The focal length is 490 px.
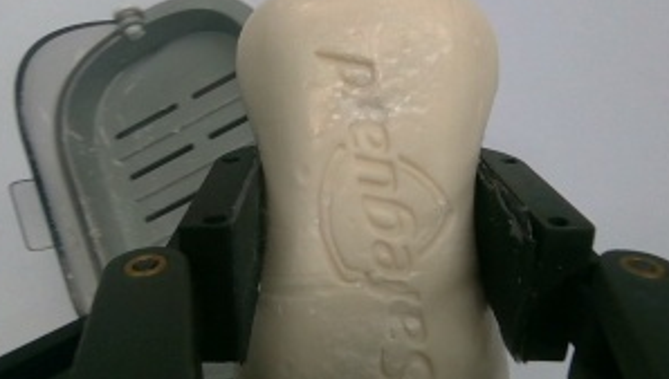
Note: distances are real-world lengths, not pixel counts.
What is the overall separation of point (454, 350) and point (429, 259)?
1.8 cm

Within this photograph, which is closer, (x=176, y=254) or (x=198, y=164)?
(x=176, y=254)

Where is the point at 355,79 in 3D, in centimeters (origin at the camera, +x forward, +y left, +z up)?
(9.3, -0.4, 2.1)

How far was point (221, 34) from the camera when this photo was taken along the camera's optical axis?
0.585ft

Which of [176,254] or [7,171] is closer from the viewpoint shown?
[176,254]

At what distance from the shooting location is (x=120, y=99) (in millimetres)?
177

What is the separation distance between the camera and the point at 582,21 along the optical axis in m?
0.229

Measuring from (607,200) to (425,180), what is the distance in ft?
0.492

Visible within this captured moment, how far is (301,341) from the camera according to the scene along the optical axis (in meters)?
0.090

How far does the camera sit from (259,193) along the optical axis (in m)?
0.098

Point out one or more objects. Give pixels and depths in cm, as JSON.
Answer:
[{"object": "open grey soap dish", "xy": [115, 142], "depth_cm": 17.5}]

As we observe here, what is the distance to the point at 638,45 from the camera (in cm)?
22.8

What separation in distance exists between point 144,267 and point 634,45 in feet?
0.790

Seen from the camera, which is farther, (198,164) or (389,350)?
(198,164)

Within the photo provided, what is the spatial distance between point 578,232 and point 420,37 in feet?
0.149

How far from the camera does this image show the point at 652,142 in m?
0.215

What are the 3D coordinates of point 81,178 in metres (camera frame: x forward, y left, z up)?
(0.170, 0.089, 0.004)

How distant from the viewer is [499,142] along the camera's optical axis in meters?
0.209
